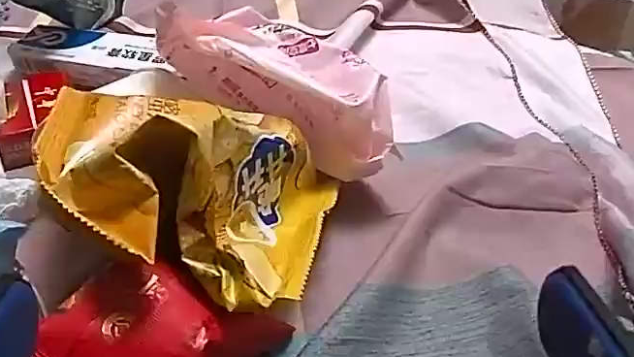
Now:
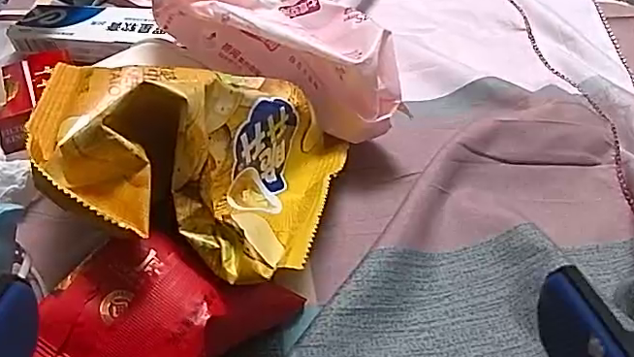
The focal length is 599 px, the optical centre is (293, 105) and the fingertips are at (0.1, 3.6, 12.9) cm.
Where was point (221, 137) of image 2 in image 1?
[225, 171]
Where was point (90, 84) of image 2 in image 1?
[96, 111]
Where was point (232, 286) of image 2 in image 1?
[229, 313]
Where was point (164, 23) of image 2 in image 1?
[166, 54]
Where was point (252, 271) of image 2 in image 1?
[251, 299]
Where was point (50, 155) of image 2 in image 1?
[58, 178]
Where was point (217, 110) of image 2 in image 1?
[223, 145]
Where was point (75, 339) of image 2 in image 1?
[76, 356]
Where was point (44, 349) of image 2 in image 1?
out of view
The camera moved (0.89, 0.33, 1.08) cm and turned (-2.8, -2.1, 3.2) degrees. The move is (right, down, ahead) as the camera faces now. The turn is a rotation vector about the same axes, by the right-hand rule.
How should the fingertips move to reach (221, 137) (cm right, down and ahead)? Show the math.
Same point in image 1: (225, 171)
Lens distortion: small
Corrected for the turn = (225, 171) rotated by (2.8, 2.1, -3.2) degrees = (250, 144)
Disparity in x = 250 - 221 = 29 px
Pixels from centre = 250 - 293 = -43 px
Depth = (focal length * move right - pixels from centre * move ahead) / disparity = (599 * 0.89 - (-43) * 1.08) / 29 = (533.11 - (-46.44)) / 29 = 579.55 / 29 = 20.0 cm
Right of the camera = (x - centre x) * depth / focal length = (221 - 293) * 20.0 / 599 = -2.4 cm
Down from the camera = (y - centre y) * depth / focal length = (137 - 105) * 20.0 / 599 = 1.1 cm
Offset = (right, down, depth) - fingertips = (-2.4, 1.1, 20.0) - (0.1, 3.6, 12.9) = (-2.5, -2.5, 7.1) cm
Would closing now pinch that exact spot? no
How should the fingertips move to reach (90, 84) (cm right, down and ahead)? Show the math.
Same point in image 1: (96, 111)
Lens distortion: small
Corrected for the turn = (96, 111) rotated by (2.8, 2.1, -3.2) degrees = (120, 92)
Disparity in x = 120 - 90 = 30 px
Pixels from centre = 120 - 293 = -173 px
Depth = (focal length * move right - pixels from centre * move ahead) / disparity = (599 * 0.89 - (-173) * 1.08) / 30 = (533.11 - (-186.84)) / 30 = 719.95 / 30 = 24.0 cm
Right of the camera ≈ -8.4 cm
Down from the camera ≈ -0.9 cm
Offset = (right, down, depth) - fingertips = (-8.4, -0.9, 24.0) - (0.1, 3.6, 12.9) = (-8.5, -4.5, 11.1) cm
Would closing now pinch that exact spot? no
